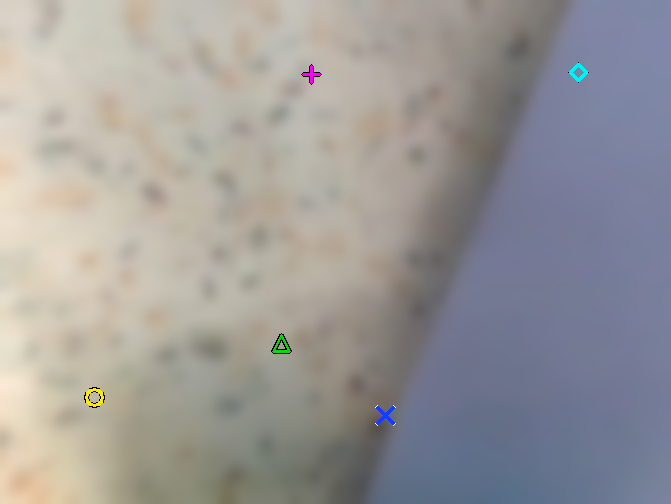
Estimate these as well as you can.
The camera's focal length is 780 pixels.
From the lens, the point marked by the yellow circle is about 4.0 inches away.
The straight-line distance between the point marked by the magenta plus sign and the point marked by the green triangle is 1.4 inches.
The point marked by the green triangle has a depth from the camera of 4.2 inches.
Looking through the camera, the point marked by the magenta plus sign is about 4.1 inches away.
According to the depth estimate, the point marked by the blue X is 4.3 inches from the camera.
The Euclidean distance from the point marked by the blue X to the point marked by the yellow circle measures 1.5 inches.
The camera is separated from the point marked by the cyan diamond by 4.4 inches.
